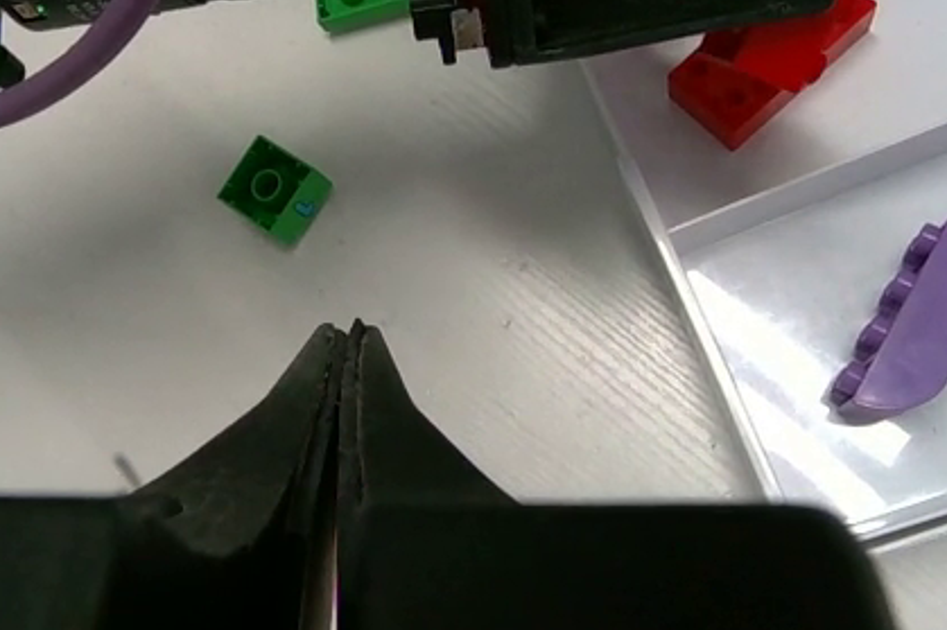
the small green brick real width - 39 millimeters.
